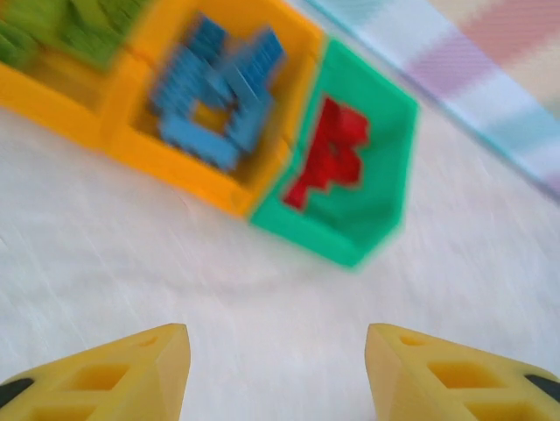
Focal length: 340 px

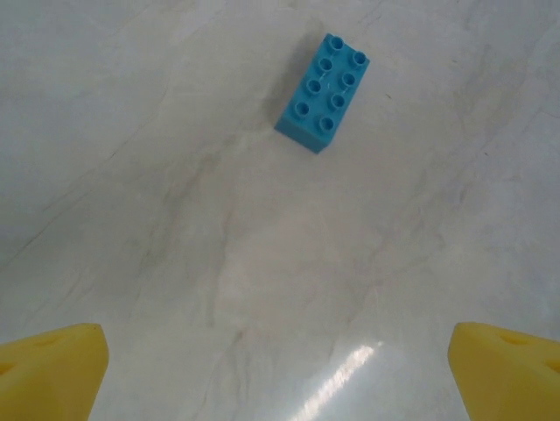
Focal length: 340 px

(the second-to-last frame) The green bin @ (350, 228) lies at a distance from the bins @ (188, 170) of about 17.2 centimeters.
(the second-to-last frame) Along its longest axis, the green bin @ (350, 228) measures 18.3 centimeters.
